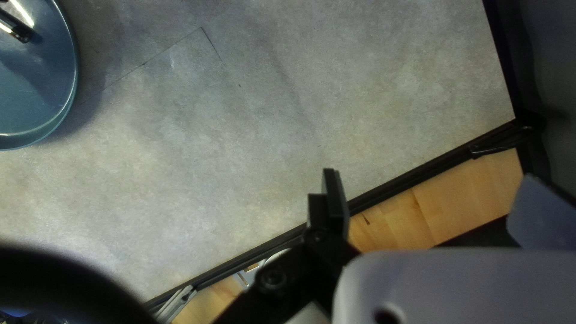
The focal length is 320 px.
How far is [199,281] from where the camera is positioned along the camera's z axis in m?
0.506

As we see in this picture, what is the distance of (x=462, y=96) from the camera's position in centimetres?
41.5

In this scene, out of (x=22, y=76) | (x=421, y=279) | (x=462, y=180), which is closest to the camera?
(x=421, y=279)

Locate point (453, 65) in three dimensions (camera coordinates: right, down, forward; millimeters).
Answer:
(214, -117, 400)

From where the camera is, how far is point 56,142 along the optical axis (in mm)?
417

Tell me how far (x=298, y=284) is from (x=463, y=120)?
0.418m

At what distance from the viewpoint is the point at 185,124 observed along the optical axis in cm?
41.4

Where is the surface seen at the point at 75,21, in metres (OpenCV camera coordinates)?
(-0.240, -0.158, 0.365)

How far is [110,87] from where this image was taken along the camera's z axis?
0.393 metres

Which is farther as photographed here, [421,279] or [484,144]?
[484,144]

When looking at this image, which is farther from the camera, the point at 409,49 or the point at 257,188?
the point at 257,188

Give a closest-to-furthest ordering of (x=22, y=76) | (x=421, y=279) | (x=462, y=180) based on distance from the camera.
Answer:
(x=421, y=279) → (x=22, y=76) → (x=462, y=180)

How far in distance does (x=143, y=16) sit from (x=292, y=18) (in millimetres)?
172

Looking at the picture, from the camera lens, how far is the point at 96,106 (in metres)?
0.401

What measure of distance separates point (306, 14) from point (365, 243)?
0.349m

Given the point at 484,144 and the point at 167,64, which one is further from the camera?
the point at 484,144

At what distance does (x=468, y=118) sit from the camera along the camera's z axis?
1.401 feet

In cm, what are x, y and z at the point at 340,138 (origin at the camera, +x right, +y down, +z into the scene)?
(7.7, -2.8, 43.0)

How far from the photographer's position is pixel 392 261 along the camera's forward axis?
0.246 ft

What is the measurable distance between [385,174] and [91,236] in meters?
0.443

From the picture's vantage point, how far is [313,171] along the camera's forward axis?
1.469 feet

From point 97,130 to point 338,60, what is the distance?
32.2 centimetres

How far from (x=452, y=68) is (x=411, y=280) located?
40.4 centimetres
